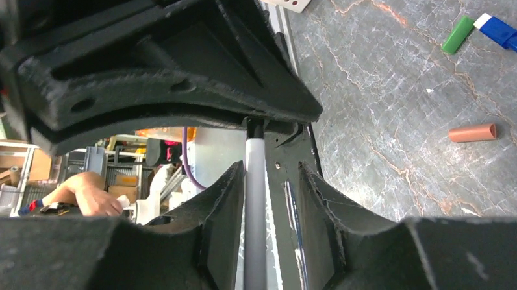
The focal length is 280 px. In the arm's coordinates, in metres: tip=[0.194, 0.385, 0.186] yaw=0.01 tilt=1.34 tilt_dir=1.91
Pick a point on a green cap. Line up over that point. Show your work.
Green cap: at (465, 25)
Going straight down, the gripper lands at: (270, 166)
Offset right in the image ≈ 0.053 m
Offset up in the image ≈ 0.129 m
Image right, in the arm's axes = (cos(yaw), sin(yaw)) = (cos(0.01), sin(0.01)) = (1.000, 0.010)
Image up, in the arm's axes = (-sin(yaw), cos(yaw)) = (-0.010, 1.000)
Move = offset right × image right + offset up × image up = 0.053 × (1.000, 0.010) + 0.129 × (-0.010, 1.000) = (0.052, 0.130) m
Target = tip + move = (0.194, 0.385) + (0.052, 0.130) = (0.246, 0.515) m
Length of the move = √(0.052² + 0.130²) = 0.140 m
Lined up to begin with (within 0.02 m)? 0.140 ≥ 0.02, so no
